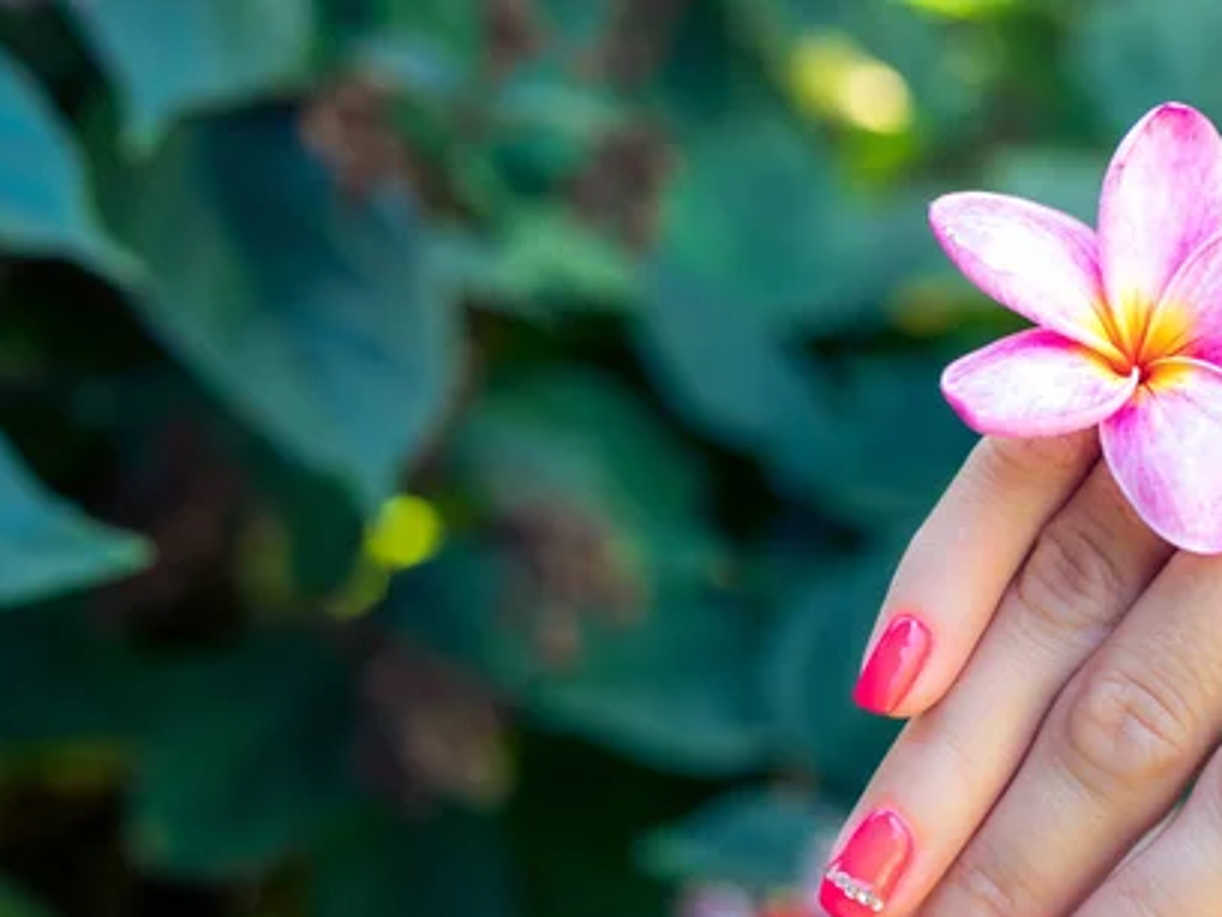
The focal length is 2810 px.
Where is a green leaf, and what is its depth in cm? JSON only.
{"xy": [292, 295], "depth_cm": 54.3}
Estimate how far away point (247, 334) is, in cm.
53.3
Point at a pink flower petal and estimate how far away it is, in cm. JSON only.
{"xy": [1160, 208], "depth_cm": 36.2}
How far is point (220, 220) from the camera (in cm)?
55.1
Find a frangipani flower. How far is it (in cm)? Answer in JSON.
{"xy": [1148, 328], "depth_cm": 36.3}
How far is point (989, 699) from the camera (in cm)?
37.2
